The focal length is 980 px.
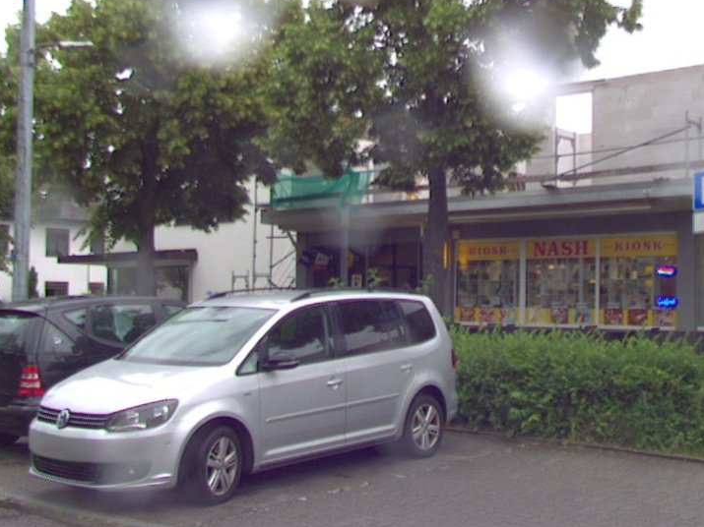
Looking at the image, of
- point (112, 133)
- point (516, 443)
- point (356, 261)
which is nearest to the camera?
point (516, 443)

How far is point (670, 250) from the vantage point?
21170mm

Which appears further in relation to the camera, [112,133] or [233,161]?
[233,161]

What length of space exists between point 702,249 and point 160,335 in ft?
49.2

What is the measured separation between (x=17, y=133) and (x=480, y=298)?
11.6m

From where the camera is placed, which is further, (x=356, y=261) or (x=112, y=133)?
(x=356, y=261)

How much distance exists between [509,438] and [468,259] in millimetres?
14359

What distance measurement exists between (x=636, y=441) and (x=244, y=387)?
441 centimetres

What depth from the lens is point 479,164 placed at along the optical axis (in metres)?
19.3

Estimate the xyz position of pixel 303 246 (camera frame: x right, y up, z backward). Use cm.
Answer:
(-136, 49, -2851)

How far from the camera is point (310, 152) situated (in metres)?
18.6

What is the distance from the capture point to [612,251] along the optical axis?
869 inches

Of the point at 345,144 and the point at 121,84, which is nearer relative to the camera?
the point at 345,144

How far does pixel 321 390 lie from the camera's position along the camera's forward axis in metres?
8.44

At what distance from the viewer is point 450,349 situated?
9.91m

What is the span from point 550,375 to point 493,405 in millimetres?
817

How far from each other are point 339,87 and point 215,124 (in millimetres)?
9010

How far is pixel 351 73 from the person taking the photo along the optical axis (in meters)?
15.9

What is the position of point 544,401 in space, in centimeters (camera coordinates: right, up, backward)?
(207, -145, -1043)

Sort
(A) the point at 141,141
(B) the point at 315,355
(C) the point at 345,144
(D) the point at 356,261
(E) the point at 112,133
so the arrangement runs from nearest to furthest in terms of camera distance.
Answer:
(B) the point at 315,355
(C) the point at 345,144
(E) the point at 112,133
(A) the point at 141,141
(D) the point at 356,261

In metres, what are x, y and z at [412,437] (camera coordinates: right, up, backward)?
(0.59, -1.62, -9.39)

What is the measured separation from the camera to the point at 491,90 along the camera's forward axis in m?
15.4

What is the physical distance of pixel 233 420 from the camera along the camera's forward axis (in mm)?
7837
